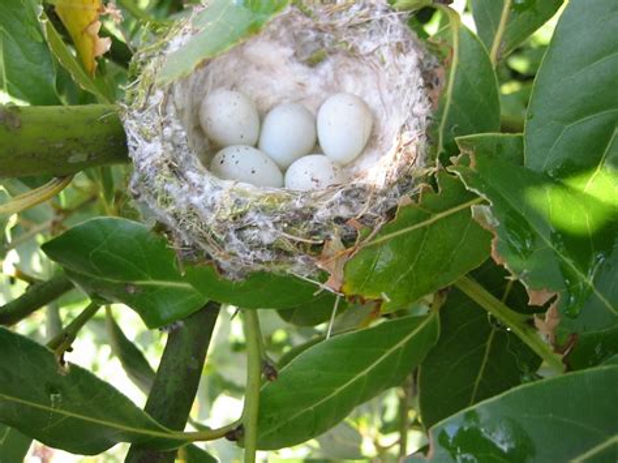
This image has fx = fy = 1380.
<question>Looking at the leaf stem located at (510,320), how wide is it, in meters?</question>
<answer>Approx. 0.003 m.</answer>
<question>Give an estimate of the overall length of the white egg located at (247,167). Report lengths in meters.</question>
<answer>Approx. 0.018 m.</answer>
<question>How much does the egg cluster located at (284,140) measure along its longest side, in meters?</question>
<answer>Approx. 0.039 m.</answer>
